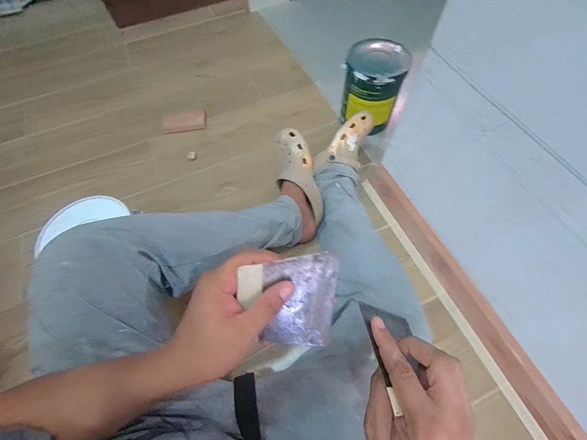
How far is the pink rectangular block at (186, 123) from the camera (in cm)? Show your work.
Edge pixels: (161, 124), (206, 119)
Physical size ≈ 15.6 cm
Size in the image = √((206 - 161)² + (124 - 119)²) = 45 px
Focal length ≈ 270 px
Distance = focal length × physical size / size in the image = 270 × 15.6 / 45 = 93.6 cm
